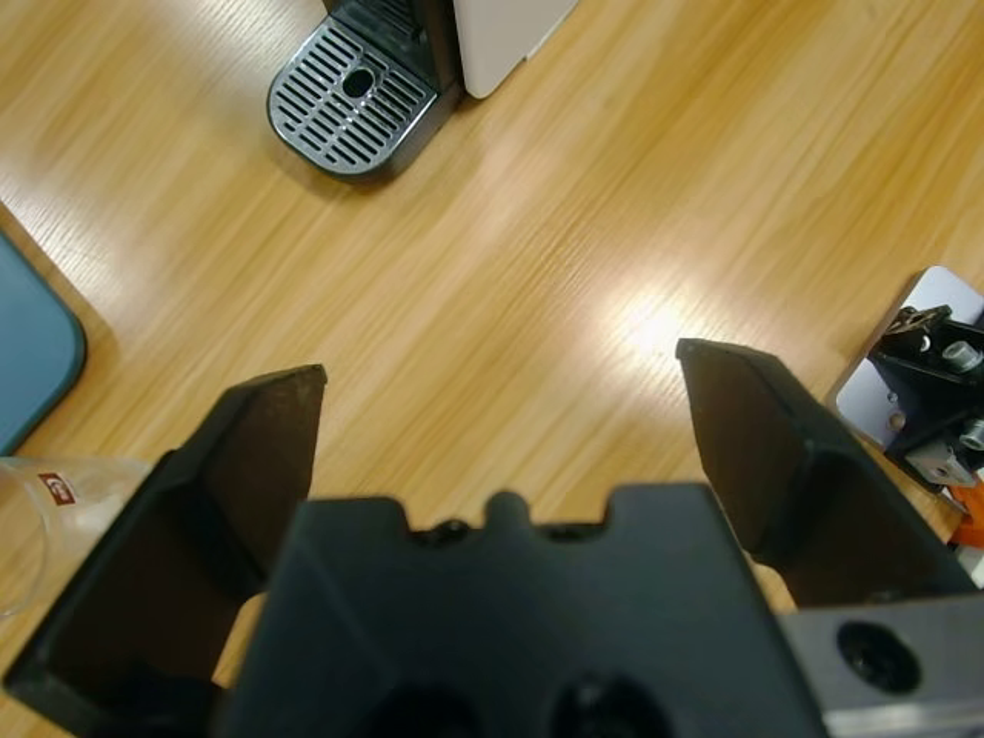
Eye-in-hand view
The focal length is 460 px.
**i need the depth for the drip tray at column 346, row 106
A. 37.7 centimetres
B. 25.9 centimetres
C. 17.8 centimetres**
B

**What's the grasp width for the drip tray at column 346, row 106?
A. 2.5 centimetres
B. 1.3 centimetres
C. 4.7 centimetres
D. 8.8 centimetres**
D

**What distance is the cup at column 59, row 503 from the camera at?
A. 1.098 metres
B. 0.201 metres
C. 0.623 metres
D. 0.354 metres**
B

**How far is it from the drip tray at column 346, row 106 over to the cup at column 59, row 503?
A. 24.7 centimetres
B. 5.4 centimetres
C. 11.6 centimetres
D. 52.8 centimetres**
A

